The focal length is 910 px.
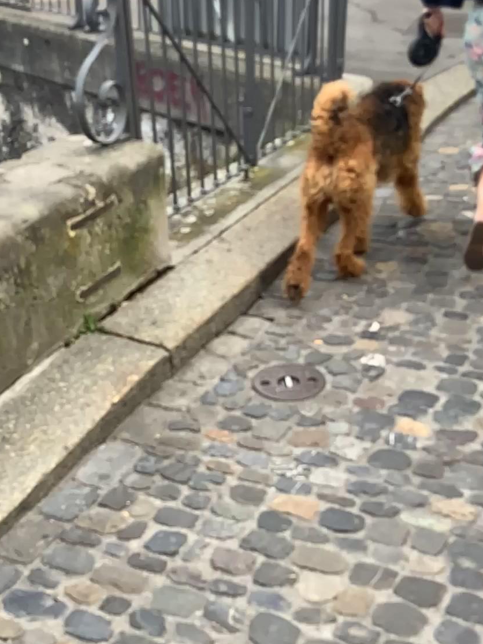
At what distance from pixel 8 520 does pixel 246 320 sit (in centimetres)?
128

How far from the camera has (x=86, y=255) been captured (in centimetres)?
300

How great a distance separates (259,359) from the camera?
2993mm

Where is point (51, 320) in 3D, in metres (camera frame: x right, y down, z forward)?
(-0.61, 0.00, 2.91)

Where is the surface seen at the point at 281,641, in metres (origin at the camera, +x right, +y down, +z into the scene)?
(0.08, 0.67, 1.88)

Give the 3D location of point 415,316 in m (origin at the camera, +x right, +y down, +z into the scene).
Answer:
(0.60, -0.02, 3.20)

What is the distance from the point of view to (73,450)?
2.52 meters

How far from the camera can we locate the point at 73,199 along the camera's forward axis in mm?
2878

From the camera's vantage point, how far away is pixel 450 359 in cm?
289

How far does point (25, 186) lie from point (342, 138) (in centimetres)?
108

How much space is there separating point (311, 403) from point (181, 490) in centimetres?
55

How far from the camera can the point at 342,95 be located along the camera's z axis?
10.4 feet

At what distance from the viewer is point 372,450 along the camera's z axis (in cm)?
248

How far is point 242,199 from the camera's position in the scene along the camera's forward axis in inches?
161

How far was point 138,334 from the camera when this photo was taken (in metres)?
3.02
